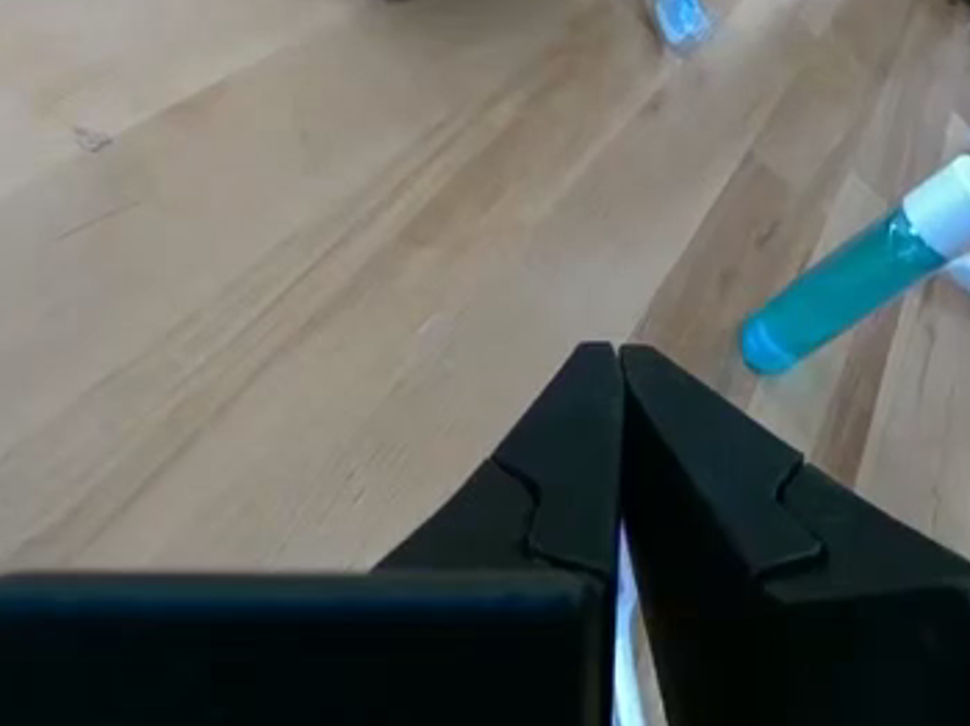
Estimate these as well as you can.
Which way is the small teal bottle at pixel [960, 206], left or right of the gripper jaws?
Answer:
right
What's the approach-axis offset to the blue tube at pixel [888, 259] from the fingertips?
Answer:
13.6 cm
Does the end effector have to travel left to line up with the blue tube at pixel [888, 259]? Write 1 for yes and 0 for no.
Answer:
0
Range to the small teal bottle at pixel [960, 206]?
Answer:
23.9 cm
